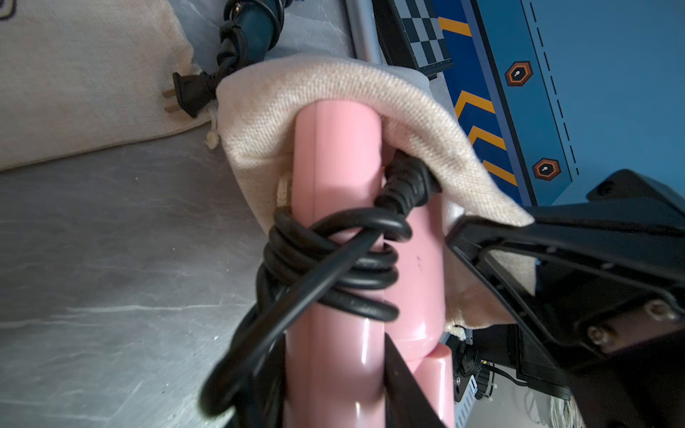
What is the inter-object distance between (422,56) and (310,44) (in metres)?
0.201

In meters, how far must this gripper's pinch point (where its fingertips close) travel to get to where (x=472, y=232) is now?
0.070

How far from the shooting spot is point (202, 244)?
186 millimetres

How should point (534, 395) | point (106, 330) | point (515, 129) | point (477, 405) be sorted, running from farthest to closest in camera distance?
point (534, 395)
point (515, 129)
point (477, 405)
point (106, 330)

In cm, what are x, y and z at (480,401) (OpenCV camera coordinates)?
(25.1, 30.9, 41.5)

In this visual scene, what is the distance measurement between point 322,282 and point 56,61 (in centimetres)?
21.8

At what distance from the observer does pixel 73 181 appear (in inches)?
5.83

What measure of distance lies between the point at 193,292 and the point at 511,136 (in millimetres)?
651

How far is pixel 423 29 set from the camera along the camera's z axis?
0.403m

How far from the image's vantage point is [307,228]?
7.2 cm

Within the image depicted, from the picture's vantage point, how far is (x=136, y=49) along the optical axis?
0.176m

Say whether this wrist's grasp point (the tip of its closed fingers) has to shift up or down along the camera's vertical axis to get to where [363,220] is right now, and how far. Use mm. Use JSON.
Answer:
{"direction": "up", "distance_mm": 48}

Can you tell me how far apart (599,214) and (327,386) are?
4.64 inches

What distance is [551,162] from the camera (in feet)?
1.658

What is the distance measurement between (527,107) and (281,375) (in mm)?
651

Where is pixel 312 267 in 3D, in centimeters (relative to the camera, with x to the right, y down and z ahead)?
(-0.6, 1.5, 6.8)

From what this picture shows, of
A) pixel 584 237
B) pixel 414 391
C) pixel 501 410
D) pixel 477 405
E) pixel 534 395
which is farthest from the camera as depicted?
pixel 534 395

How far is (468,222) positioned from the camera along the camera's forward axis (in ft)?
0.319

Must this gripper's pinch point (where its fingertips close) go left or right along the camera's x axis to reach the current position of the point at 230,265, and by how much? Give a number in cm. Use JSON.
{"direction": "left", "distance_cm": 8.6}

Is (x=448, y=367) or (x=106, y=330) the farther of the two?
(x=106, y=330)

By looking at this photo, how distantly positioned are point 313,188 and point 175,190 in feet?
0.508

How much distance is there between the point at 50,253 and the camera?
0.453ft

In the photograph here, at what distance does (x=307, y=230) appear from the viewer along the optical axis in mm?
71

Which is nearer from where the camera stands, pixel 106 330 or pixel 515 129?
pixel 106 330

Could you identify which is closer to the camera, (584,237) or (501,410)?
(584,237)

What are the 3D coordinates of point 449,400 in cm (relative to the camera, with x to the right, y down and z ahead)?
(4.9, 7.6, 10.3)

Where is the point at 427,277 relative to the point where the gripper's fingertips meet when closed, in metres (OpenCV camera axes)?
(0.040, -0.023, 0.008)
